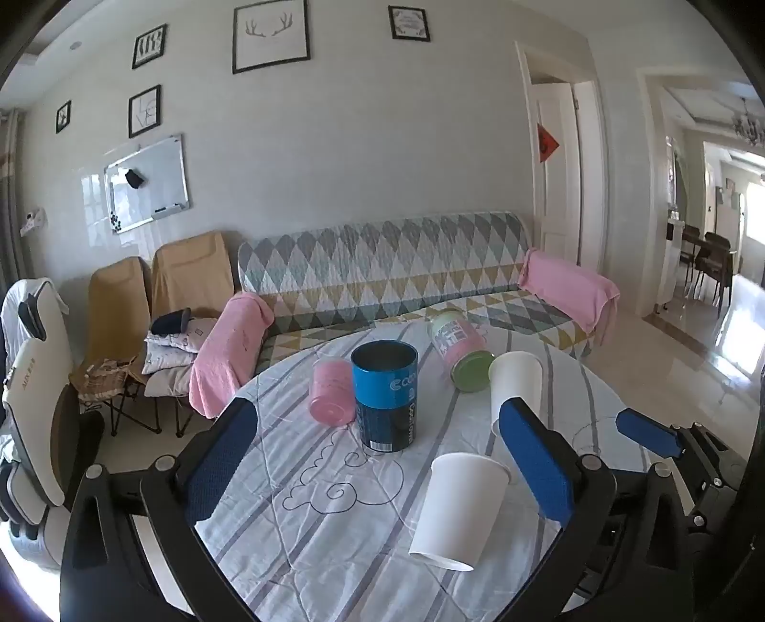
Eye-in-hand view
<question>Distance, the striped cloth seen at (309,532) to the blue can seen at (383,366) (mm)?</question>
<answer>roughly 173 mm</answer>
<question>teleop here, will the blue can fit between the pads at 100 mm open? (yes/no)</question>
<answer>yes</answer>
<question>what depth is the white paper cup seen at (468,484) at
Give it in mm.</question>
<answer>roughly 183 mm</answer>
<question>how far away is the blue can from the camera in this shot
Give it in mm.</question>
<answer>roughly 273 mm</answer>
